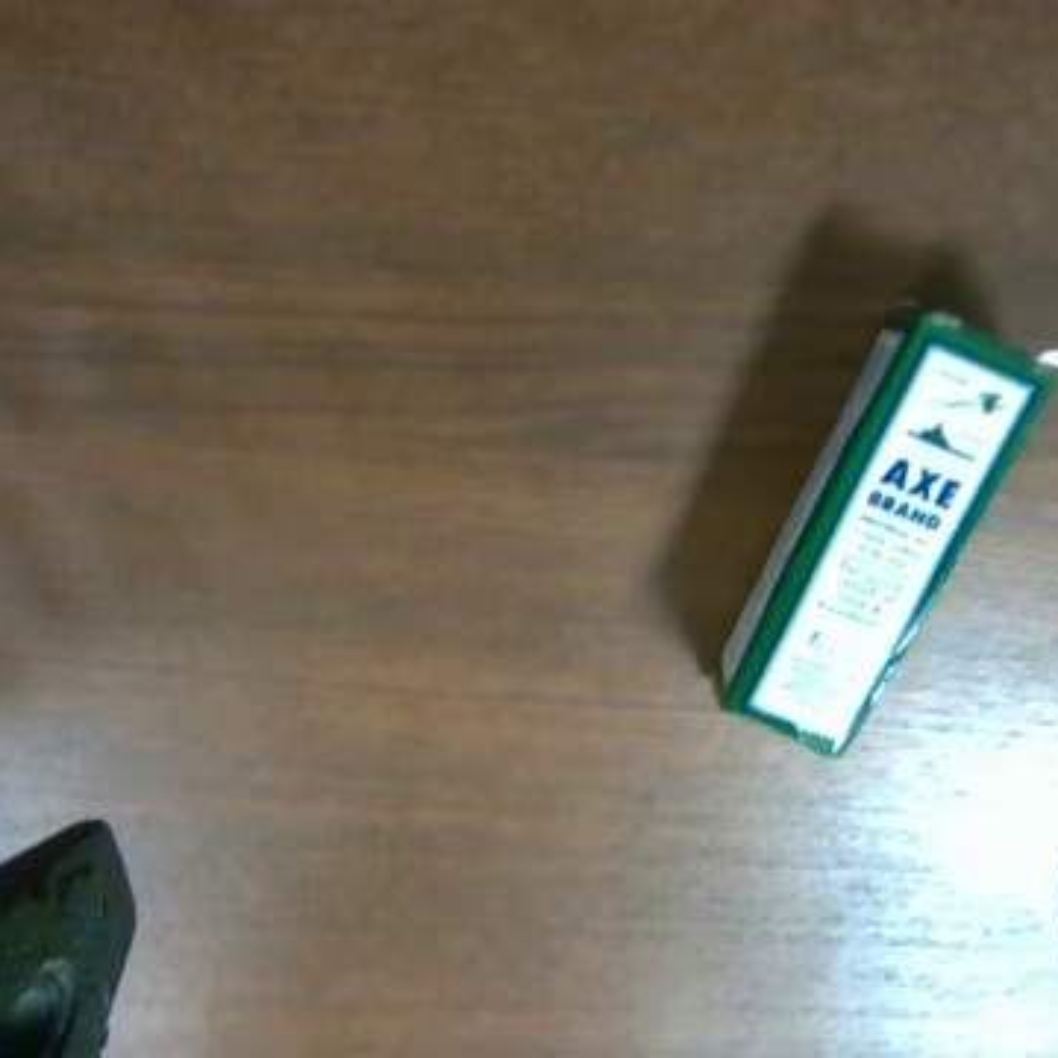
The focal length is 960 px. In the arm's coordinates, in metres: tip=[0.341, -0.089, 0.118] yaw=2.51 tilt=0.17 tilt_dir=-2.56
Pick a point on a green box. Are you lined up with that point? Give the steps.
Green box: at (886, 530)
Spot straight below the gripper: (567, 513)
Error right in the image ≈ 0.064 m
Error up in the image ≈ 0.004 m
Image right, in the arm's axes = (cos(yaw), sin(yaw)) = (cos(2.51), sin(2.51)) = (-0.807, 0.590)
Image up, in the arm's axes = (-sin(yaw), cos(yaw)) = (-0.590, -0.807)
Move = error right × image right + error up × image up = 0.064 × (-0.807, 0.590) + 0.004 × (-0.590, -0.807) = (-0.054, 0.035) m
Goal = tip + move = (0.341, -0.089) + (-0.054, 0.035) = (0.287, -0.054) m
Length of the move = √((-0.054)² + 0.035²) = 0.064 m
Lined up (within 0.02 m)? 0.064 ≥ 0.02, so no
